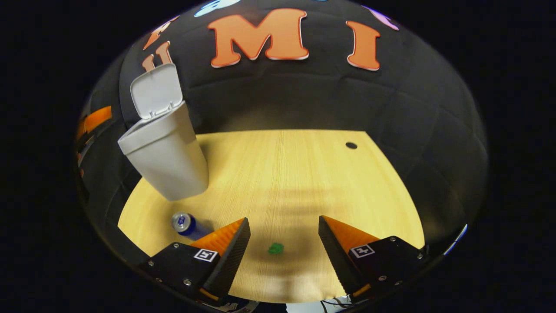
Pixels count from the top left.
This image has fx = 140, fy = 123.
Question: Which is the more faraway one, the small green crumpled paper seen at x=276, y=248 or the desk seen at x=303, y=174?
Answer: Comparing how far the small green crumpled paper seen at x=276, y=248 and the desk seen at x=303, y=174 are from the camera, the farther is the desk.

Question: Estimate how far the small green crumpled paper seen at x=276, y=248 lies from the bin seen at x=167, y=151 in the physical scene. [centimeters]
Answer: The direct distance between the bin seen at x=167, y=151 and the small green crumpled paper seen at x=276, y=248 works out to 40.3 centimeters.

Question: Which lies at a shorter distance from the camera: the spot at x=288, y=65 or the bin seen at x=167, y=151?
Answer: Looking at the spot at x=288, y=65 and the bin seen at x=167, y=151, the camera sits closer to the bin seen at x=167, y=151.

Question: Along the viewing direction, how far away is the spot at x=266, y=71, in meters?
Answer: The spot at x=266, y=71 lies at roughly 0.467 meters from the camera.

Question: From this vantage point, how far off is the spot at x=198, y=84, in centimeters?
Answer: The distance between the lens and the spot at x=198, y=84 is 45.0 centimeters.

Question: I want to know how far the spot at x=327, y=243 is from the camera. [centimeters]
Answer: The depth of the spot at x=327, y=243 is 10.3 centimeters.

